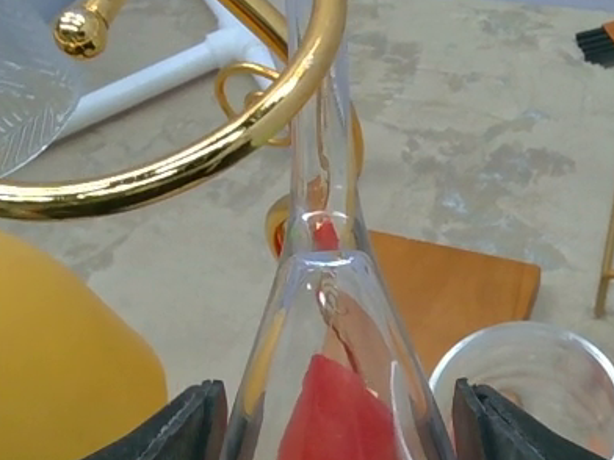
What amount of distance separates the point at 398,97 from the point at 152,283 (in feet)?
0.803

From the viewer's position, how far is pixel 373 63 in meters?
0.597

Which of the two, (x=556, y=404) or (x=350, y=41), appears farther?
(x=350, y=41)

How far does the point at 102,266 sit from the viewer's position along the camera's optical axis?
52.0 centimetres

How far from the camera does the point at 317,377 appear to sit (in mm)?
111

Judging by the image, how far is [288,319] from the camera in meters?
0.114

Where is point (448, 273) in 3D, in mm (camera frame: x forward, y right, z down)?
(415, 88, 27)

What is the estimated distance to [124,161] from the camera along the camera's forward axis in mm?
593

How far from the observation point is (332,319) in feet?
0.366

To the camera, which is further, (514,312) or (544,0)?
(544,0)

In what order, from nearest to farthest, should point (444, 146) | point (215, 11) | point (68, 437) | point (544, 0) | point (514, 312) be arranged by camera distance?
1. point (68, 437)
2. point (514, 312)
3. point (444, 146)
4. point (544, 0)
5. point (215, 11)

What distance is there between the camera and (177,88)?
0.638 m

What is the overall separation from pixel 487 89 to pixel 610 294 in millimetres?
210

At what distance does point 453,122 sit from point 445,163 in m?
0.044

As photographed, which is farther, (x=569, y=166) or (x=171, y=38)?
(x=171, y=38)

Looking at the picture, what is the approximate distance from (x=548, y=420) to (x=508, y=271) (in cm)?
21.5

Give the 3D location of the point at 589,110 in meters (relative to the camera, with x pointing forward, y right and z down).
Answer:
(0.496, 0.211, -0.089)

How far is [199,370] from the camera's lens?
0.439 metres

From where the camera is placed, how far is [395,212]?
482mm

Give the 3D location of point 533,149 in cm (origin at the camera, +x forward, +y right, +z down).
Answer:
(48.6, 16.4, -5.8)

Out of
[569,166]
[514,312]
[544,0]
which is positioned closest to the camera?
[514,312]

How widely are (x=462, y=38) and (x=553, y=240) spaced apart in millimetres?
233

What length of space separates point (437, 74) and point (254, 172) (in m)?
0.173
